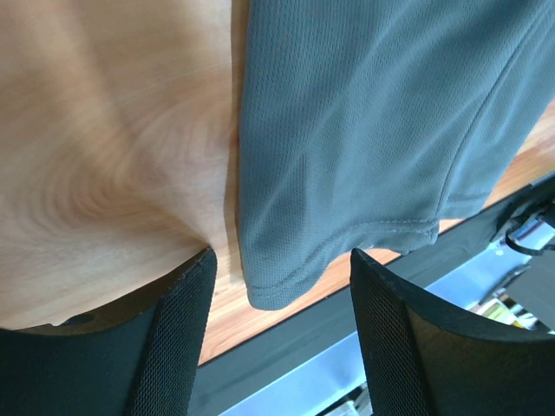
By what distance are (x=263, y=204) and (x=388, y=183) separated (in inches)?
2.95

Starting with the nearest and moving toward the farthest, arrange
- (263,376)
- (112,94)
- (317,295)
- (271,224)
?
(112,94) < (271,224) < (317,295) < (263,376)

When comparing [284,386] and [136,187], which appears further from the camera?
[284,386]

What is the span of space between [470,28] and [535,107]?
118mm

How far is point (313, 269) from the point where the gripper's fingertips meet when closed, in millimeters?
37

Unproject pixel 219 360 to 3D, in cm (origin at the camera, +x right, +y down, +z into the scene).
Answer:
(-4.5, 10.5, 23.6)

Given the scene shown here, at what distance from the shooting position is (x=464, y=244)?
36.7 cm

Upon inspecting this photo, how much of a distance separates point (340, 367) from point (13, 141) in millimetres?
466

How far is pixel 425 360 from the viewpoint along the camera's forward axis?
6.8cm

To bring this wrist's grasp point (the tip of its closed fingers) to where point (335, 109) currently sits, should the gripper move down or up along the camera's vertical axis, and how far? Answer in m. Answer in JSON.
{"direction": "up", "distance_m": 0.056}

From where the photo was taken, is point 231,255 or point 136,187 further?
point 231,255

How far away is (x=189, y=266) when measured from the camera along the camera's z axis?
11.6cm

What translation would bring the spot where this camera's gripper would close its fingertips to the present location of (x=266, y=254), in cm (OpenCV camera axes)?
(-0.6, -0.1, 0.1)

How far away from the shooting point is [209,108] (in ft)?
0.332

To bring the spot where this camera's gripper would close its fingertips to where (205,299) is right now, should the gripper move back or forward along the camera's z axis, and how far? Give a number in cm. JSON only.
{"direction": "back", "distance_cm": 2.2}

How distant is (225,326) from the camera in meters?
0.207

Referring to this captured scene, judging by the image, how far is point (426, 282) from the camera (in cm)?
38.9

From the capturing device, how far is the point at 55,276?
114mm

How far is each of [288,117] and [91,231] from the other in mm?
74

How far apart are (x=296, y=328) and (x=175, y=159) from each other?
202mm

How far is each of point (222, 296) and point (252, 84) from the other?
119mm

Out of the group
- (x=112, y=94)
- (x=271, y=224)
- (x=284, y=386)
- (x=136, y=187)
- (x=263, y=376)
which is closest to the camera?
(x=112, y=94)

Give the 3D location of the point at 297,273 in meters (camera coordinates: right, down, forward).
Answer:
(0.007, 0.032, 0.172)

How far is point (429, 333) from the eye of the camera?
0.066 metres

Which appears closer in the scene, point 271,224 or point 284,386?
point 271,224

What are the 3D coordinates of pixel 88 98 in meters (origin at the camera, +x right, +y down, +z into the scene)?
(-0.048, -0.028, 0.082)

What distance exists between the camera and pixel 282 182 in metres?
0.128
